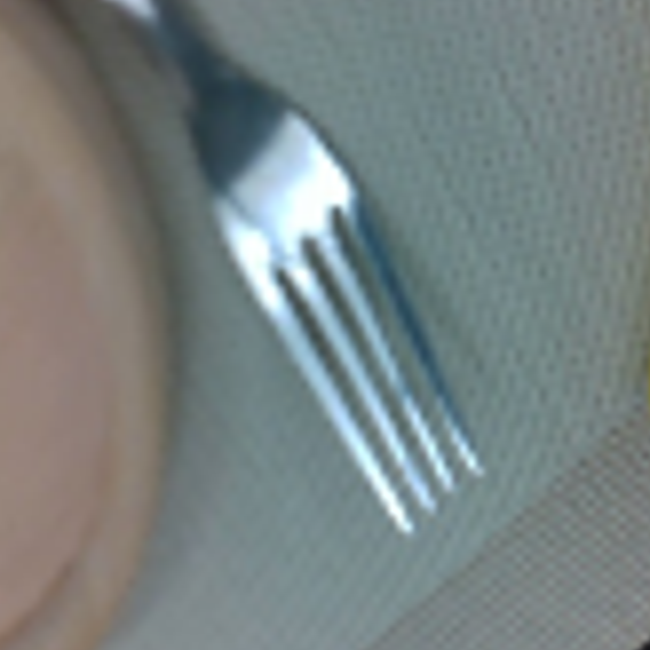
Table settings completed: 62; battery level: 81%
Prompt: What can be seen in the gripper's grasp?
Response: Nothing that can be seen

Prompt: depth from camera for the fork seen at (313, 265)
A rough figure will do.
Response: 18 centimeters

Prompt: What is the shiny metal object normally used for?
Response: It is used for picking up food and eating it.

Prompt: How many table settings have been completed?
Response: 62 table settings

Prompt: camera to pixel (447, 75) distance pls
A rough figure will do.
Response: 17 centimeters

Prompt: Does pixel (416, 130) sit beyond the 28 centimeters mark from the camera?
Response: No

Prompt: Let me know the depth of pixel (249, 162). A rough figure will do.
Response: 17 centimeters

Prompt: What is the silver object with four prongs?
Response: A fork

